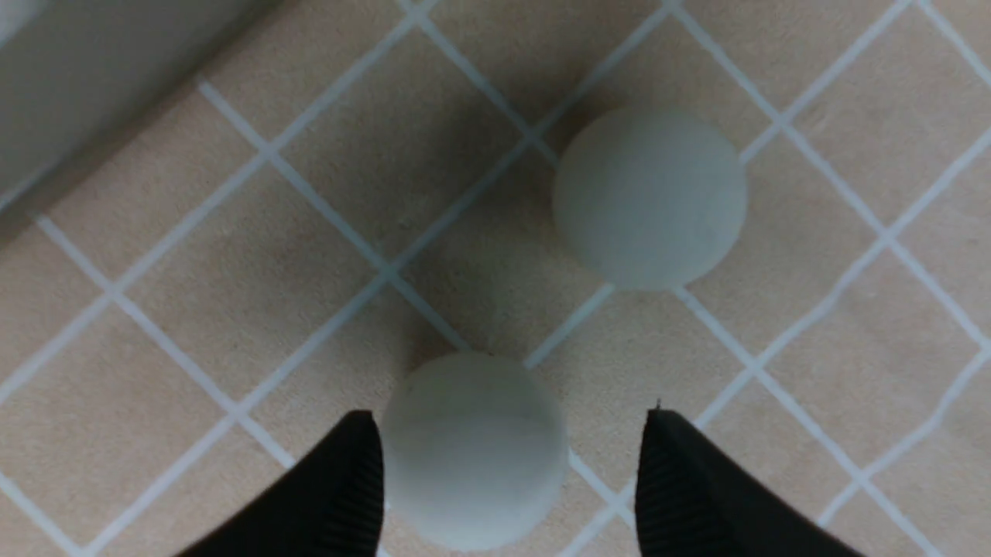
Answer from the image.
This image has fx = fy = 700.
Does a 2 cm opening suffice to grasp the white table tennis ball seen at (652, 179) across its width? No.
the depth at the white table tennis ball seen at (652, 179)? About 13.3 cm.
